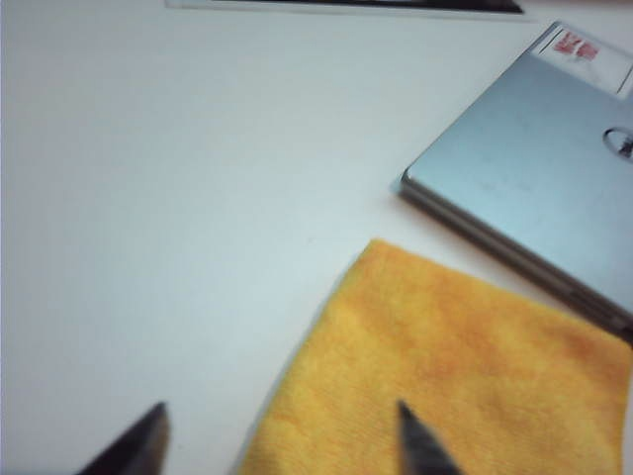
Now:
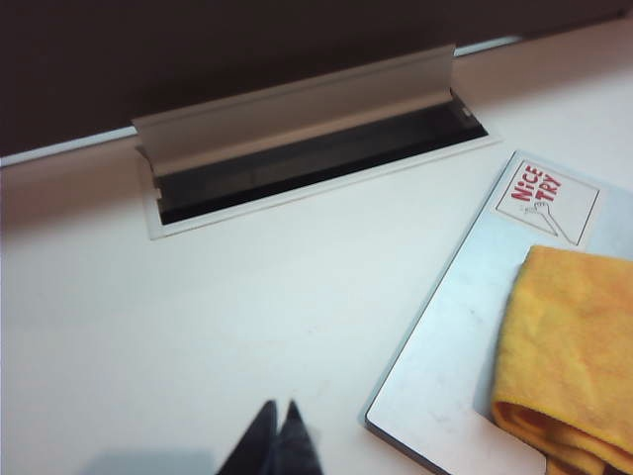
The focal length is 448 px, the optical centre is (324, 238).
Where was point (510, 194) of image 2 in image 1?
[551, 47]
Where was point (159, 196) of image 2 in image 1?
out of view
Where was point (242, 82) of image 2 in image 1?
out of view
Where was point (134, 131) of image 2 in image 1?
out of view
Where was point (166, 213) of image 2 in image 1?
out of view
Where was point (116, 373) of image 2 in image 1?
[111, 99]
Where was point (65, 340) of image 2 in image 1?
[52, 61]
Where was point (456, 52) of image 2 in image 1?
out of view
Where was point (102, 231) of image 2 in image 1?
out of view
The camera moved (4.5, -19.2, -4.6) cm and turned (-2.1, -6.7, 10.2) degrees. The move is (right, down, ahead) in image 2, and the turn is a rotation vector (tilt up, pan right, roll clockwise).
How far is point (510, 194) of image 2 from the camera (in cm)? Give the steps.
Same point in image 1: (551, 47)
Lens distortion: small
Without the rotation = (551, 47) rotated by (2.1, 6.7, -10.2) degrees = (583, -32)
Parallax in y = -32 - 194 = -226 px
Pixels from centre = -32 - 238 = -270 px
Depth = (focal length · move down - pixels from centre · move ahead) / parallax = (448 · (-19.2) - (-270) · (-4.6)) / (-226) = (-8601.6 - 1242) / (-226) = -9843.6 / (-226) = 43.6 cm
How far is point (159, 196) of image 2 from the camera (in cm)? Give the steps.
Same point in image 1: out of view, so can't triangulate
Estimated depth ≈ 47.5 cm
